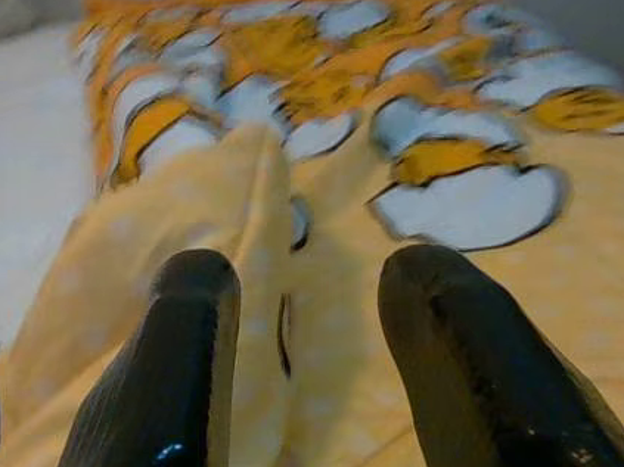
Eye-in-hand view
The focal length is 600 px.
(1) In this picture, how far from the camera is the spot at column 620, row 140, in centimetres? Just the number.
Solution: 50.4
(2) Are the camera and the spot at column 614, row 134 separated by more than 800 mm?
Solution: no
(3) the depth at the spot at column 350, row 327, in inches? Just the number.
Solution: 12.8
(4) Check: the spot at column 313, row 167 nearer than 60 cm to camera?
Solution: yes
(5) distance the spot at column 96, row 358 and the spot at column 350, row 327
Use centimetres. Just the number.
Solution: 14.3
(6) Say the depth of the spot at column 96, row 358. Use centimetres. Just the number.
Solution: 22.9
